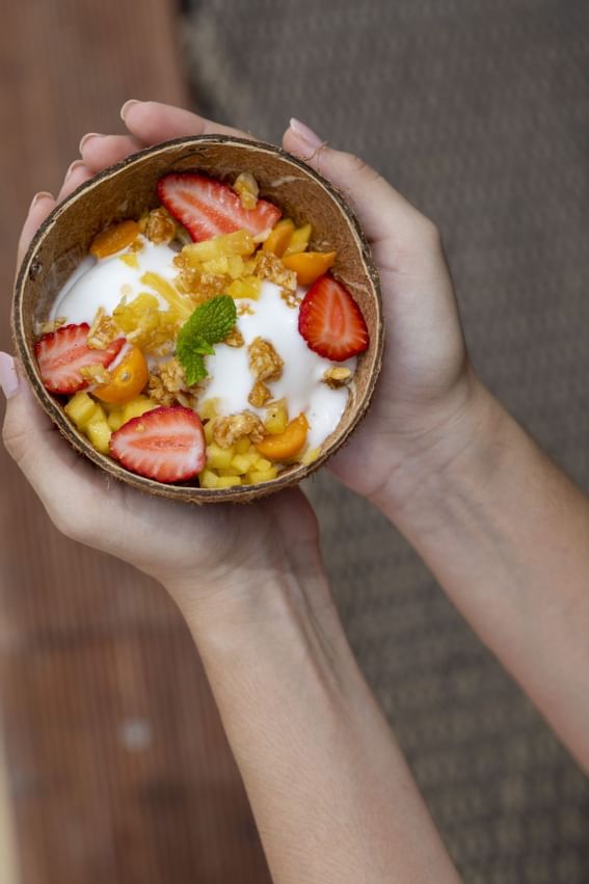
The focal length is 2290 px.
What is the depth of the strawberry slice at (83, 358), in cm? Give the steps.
Opposite edges: (35, 347), (123, 347)
Physical span ≈ 3.0 cm
Span in the image = 123 - 35 = 88 px
Distance = focal length × physical span / span in the image = 2290 × 3.0 / 88 = 78.1 cm
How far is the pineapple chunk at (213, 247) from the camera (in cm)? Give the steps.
Opposite edges: (179, 253), (256, 243)
Physical span ≈ 2.7 cm
Span in the image = √((256 - 179)² + (253 - 243)²) = 78 px
Distance = focal length × physical span / span in the image = 2290 × 2.7 / 78 = 79.3 cm
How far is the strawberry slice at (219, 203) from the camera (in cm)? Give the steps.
Opposite edges: (158, 185), (270, 231)
Physical span ≈ 4.3 cm
Span in the image = √((270 - 158)² + (231 - 185)²) = 121 px
Distance = focal length × physical span / span in the image = 2290 × 4.3 / 121 = 81.4 cm
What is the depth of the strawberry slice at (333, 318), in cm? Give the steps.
Opposite edges: (330, 275), (330, 360)
Physical span ≈ 3.0 cm
Span in the image = 360 - 275 = 85 px
Distance = focal length × physical span / span in the image = 2290 × 3.0 / 85 = 80.8 cm
